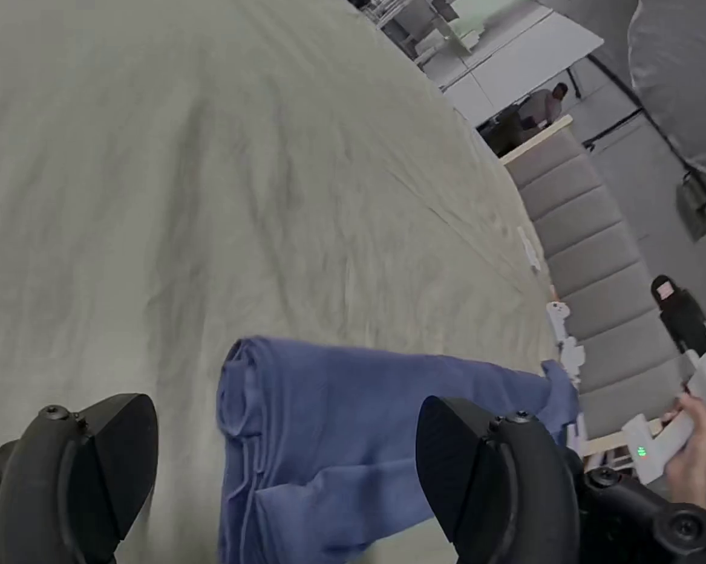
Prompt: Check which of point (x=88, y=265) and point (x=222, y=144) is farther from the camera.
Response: Point (x=222, y=144) is further.

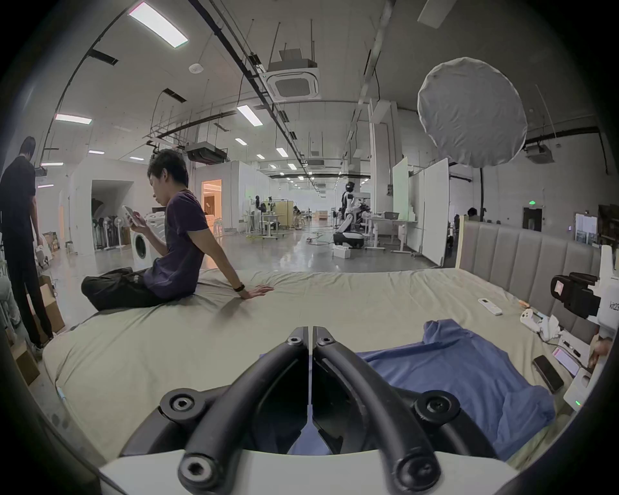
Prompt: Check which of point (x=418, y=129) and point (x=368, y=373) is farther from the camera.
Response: Point (x=418, y=129) is further.

